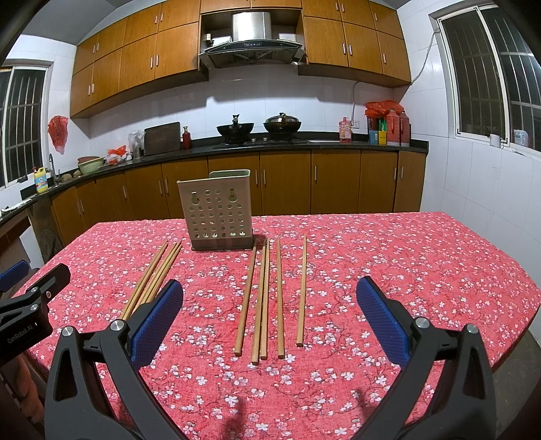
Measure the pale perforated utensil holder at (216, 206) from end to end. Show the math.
True size ≈ 15.7 cm
Endpoints: (213, 171), (217, 249)
Size in the image = √((217 − 213)² + (249 − 171)²) = 78 px
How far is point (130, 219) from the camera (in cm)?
155.9
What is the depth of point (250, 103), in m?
1.80
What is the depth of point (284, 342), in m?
0.21
